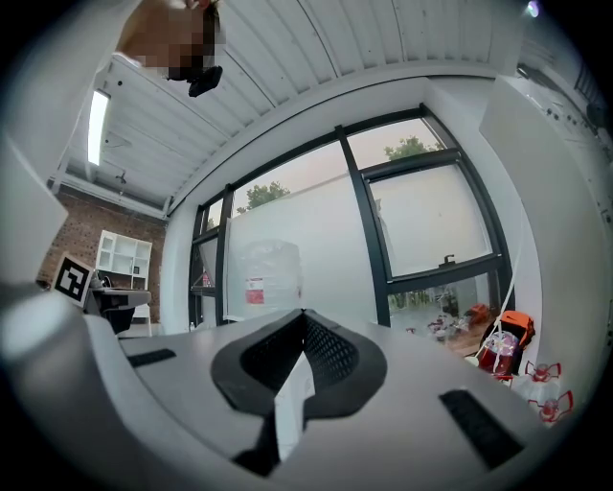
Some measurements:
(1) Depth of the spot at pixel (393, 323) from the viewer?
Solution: 0.78 m.
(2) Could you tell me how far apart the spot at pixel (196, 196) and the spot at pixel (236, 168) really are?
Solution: They're about 1.04 m apart.
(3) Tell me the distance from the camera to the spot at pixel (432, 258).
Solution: Approximately 0.73 m.
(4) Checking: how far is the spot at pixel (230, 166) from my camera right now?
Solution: 1.61 m or so.
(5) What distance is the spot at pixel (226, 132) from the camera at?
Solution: Somewhere near 1.36 m.
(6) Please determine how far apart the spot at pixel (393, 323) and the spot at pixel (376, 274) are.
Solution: Looks like 0.36 m.
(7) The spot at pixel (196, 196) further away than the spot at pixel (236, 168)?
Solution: Yes.
